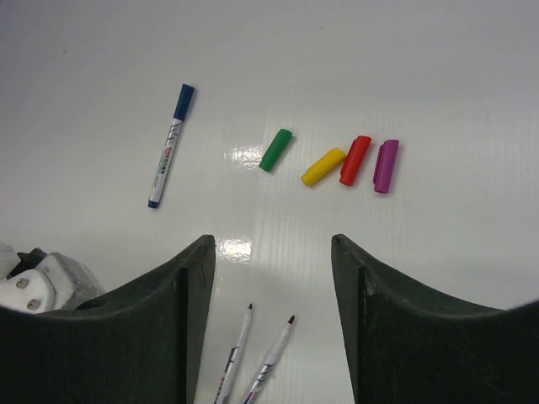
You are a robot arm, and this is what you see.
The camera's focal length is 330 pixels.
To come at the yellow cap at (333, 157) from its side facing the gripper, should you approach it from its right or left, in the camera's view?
left
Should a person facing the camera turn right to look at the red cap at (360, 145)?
no
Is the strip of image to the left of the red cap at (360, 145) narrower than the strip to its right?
no
